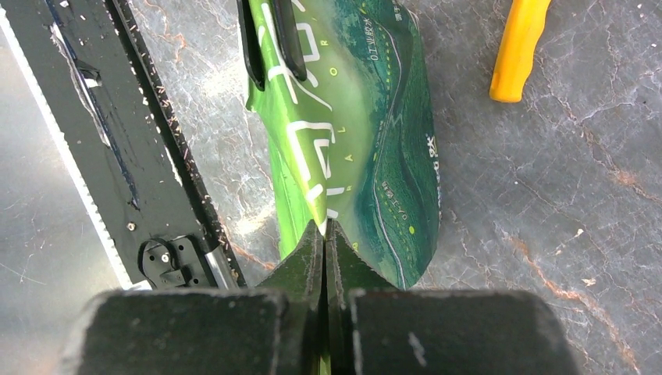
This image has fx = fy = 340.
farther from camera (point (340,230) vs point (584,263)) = point (584,263)
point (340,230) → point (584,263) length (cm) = 29.1
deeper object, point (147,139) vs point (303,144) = point (147,139)
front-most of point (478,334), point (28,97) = point (478,334)
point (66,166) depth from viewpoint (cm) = 38.0
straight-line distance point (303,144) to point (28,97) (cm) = 42.0
